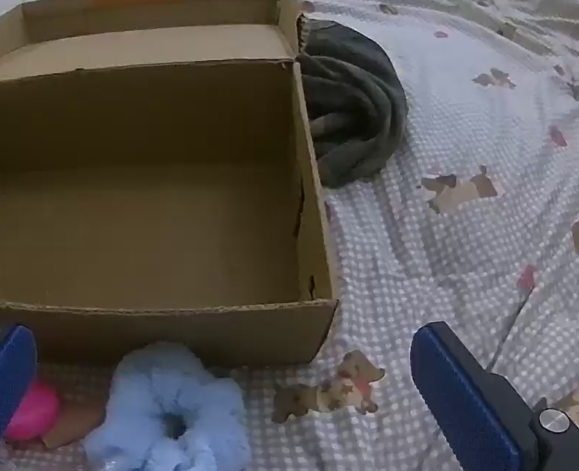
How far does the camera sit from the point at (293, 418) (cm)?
roughly 24 cm
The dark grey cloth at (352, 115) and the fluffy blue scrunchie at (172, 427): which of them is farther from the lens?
the dark grey cloth
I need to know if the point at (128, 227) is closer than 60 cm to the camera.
yes
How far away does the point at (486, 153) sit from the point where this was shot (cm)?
roughly 39 cm
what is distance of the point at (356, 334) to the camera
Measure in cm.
roughly 29 cm
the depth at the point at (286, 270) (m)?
roughly 0.32 m
